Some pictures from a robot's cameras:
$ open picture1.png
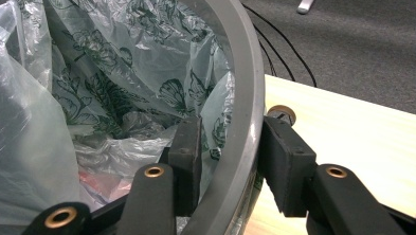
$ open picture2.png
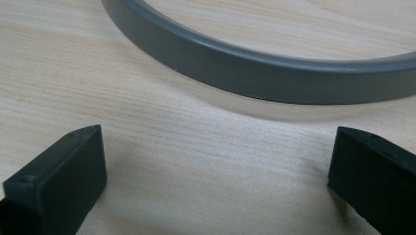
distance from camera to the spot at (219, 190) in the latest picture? 0.097 m
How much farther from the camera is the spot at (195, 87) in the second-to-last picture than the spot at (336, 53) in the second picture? 0.056 m
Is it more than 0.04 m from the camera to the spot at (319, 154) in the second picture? yep
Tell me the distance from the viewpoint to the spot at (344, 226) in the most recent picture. 0.093 m
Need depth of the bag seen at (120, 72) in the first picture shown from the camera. 0.232 m
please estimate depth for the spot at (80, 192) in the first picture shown 0.241 m
